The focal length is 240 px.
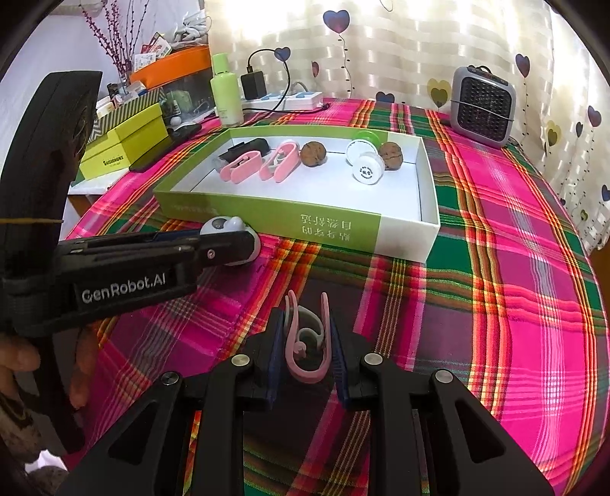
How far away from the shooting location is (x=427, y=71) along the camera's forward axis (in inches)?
14.11

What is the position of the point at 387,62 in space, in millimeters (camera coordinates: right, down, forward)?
(190, -439, 371)

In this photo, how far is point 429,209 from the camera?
15.0cm

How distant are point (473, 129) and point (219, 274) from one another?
1.400ft

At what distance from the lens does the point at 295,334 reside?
106 mm

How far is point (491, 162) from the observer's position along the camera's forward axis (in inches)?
9.38

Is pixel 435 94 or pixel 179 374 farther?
pixel 435 94

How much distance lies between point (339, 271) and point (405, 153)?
0.548ft

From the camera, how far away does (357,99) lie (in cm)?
46.2

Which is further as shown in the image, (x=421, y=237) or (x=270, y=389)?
(x=421, y=237)

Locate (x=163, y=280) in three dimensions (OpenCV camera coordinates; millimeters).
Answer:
(-53, 9, 77)

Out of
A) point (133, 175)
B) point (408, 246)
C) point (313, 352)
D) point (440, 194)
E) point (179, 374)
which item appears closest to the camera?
point (179, 374)

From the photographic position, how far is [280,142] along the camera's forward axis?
0.860 feet

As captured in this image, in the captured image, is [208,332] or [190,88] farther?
[190,88]

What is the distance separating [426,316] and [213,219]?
15.5cm

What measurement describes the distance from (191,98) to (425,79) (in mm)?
604

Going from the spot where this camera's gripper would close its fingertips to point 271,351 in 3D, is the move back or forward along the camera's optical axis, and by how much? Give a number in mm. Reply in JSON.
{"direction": "back", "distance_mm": 45}

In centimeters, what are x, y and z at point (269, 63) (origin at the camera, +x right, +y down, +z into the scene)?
(-9.1, -51.9, 47.2)

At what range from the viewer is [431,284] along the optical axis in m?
0.135

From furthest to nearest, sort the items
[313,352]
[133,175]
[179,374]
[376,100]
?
1. [376,100]
2. [133,175]
3. [313,352]
4. [179,374]

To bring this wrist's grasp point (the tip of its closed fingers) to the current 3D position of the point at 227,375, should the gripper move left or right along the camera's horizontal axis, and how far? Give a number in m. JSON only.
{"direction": "left", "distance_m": 0.026}

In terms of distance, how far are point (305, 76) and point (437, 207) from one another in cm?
55.6

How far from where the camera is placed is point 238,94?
0.347m

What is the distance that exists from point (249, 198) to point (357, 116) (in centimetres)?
31.9

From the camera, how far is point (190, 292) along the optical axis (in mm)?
88

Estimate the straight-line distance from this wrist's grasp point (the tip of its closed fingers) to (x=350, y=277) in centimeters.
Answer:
4.1

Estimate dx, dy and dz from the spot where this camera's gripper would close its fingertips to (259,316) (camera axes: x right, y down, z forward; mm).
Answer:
(-27, 0, 7)
